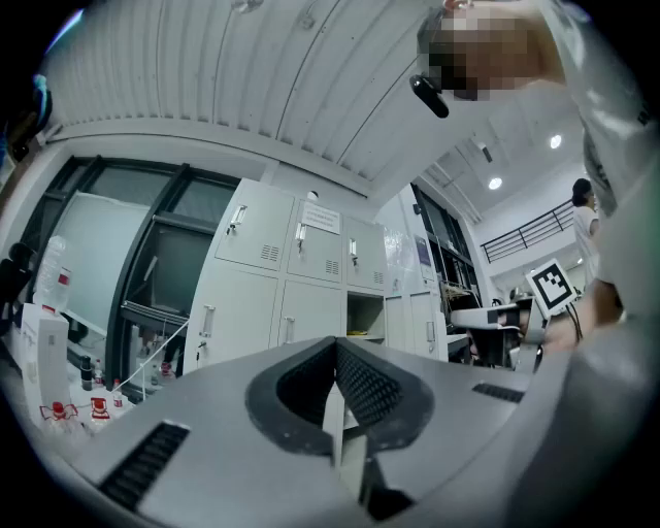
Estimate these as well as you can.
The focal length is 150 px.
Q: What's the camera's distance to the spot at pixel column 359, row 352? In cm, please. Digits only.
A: 8.6
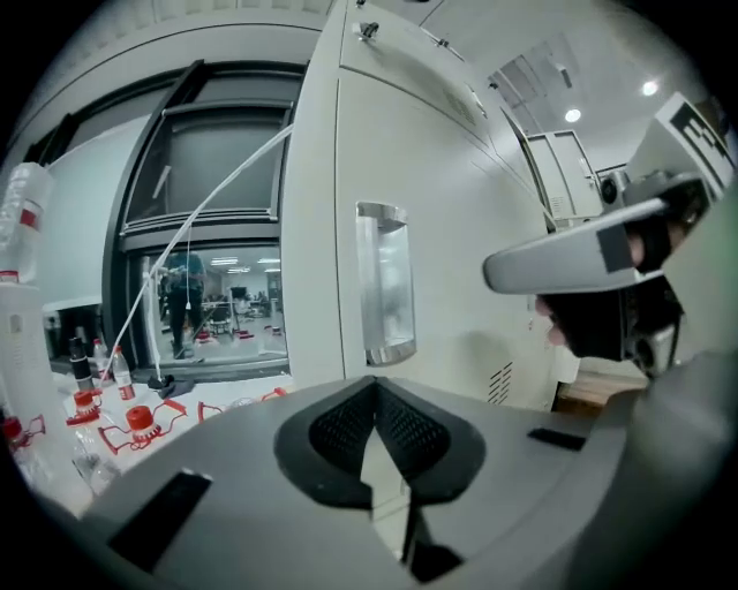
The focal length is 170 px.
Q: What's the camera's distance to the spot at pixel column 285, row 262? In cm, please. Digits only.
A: 10.5
